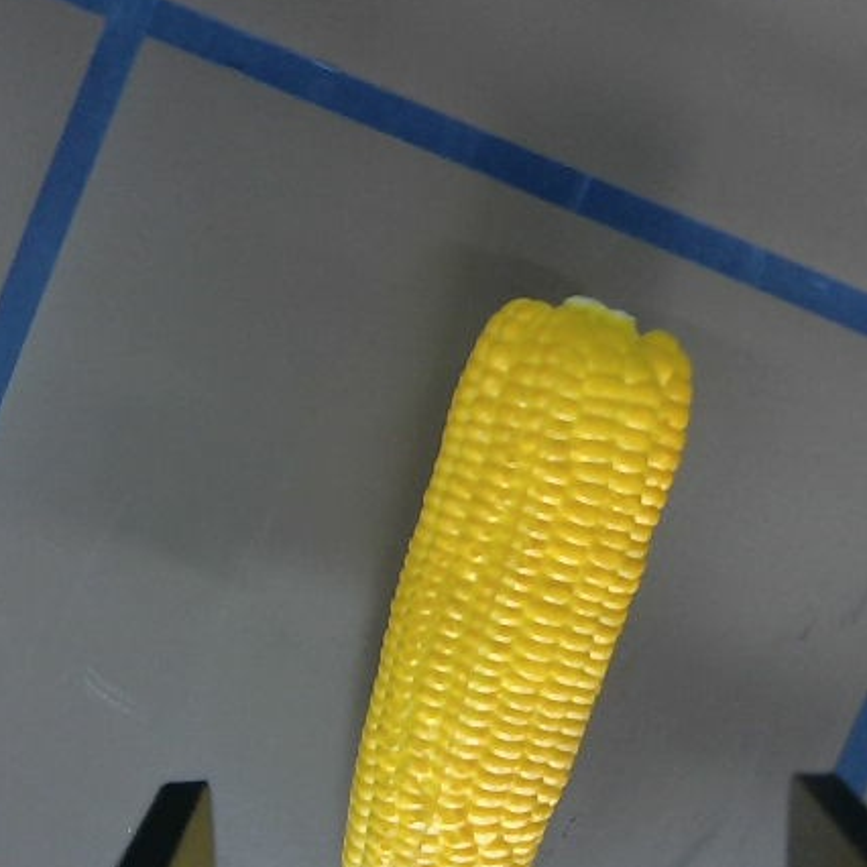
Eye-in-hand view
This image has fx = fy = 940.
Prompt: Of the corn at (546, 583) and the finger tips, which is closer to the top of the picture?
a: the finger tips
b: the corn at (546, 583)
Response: b

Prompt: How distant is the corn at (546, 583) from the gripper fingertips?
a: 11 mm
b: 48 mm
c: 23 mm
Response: b

